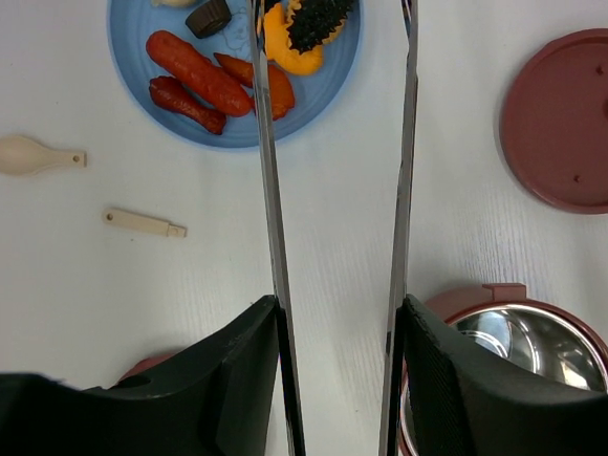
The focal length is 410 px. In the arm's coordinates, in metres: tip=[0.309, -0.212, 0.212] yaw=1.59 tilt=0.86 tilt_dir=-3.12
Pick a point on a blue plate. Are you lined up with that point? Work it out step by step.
Blue plate: pixel (135, 20)
Spot straight below the gripper: (342, 272)
Error right in the picture: about -0.166 m
Error up in the picture: about 0.207 m
Picture right, in the arm's axes = (cos(yaw), sin(yaw)) = (cos(1.59), sin(1.59)) = (-0.019, 1.000)
Picture up, in the arm's axes = (-sin(yaw), cos(yaw)) = (-1.000, -0.019)
Move = error right * picture right + error up * picture up = -0.166 * (-0.019, 1.000) + 0.207 * (-1.000, -0.019) = (-0.204, -0.170) m
Goal = tip + move = (0.309, -0.212) + (-0.204, -0.170) = (0.105, -0.382) m
Length of the move = sqrt((-0.204)^2 + (-0.170)^2) = 0.266 m
Lined up (within 0.02 m)? 0.266 >= 0.02, so no
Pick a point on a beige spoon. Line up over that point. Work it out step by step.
Beige spoon: pixel (19, 156)
Spot straight below the gripper: (342, 272)
Error right in the picture: about -0.269 m
Error up in the picture: about 0.099 m
Picture right, in the arm's axes = (cos(yaw), sin(yaw)) = (cos(1.59), sin(1.59)) = (-0.019, 1.000)
Picture up, in the arm's axes = (-sin(yaw), cos(yaw)) = (-1.000, -0.019)
Move = error right * picture right + error up * picture up = -0.269 * (-0.019, 1.000) + 0.099 * (-1.000, -0.019) = (-0.094, -0.271) m
Goal = tip + move = (0.309, -0.212) + (-0.094, -0.271) = (0.215, -0.483) m
Length of the move = sqrt((-0.094)^2 + (-0.271)^2) = 0.287 m
Lined up before moving (within 0.02 m)? 0.287 >= 0.02, so no
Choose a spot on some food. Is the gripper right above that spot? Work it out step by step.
Food: pixel (175, 55)
Spot straight below the gripper: (342, 272)
Error right in the picture: about -0.126 m
Error up in the picture: about 0.169 m
Picture right, in the arm's axes = (cos(yaw), sin(yaw)) = (cos(1.59), sin(1.59)) = (-0.019, 1.000)
Picture up, in the arm's axes = (-sin(yaw), cos(yaw)) = (-1.000, -0.019)
Move = error right * picture right + error up * picture up = -0.126 * (-0.019, 1.000) + 0.169 * (-1.000, -0.019) = (-0.167, -0.129) m
Goal = tip + move = (0.309, -0.212) + (-0.167, -0.129) = (0.142, -0.341) m
Length of the move = sqrt((-0.167)^2 + (-0.129)^2) = 0.211 m
Lined up (within 0.02 m)? 0.211 >= 0.02, so no
